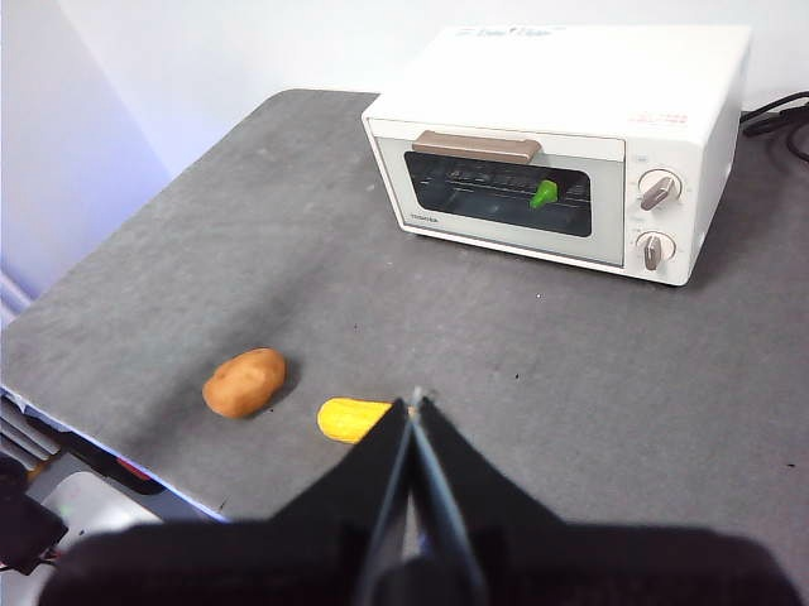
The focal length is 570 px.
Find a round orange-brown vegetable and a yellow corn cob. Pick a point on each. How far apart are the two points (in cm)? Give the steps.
Round orange-brown vegetable: at (245, 381), depth: about 62.3 cm
Yellow corn cob: at (346, 419), depth: about 57.2 cm
Offset in the image plane: about 12.0 cm
Depth offset = 62.3 - 57.2 = 5.1 cm
Total distance = sqrt(offset in the image plane^2 + depth offset^2) = sqrt(12.0^2 + 5.1^2) = 13.0 cm
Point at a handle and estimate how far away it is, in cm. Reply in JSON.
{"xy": [475, 148], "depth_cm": 56.5}
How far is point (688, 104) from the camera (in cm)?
50.8
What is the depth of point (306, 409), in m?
0.640
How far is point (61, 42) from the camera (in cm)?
140.2
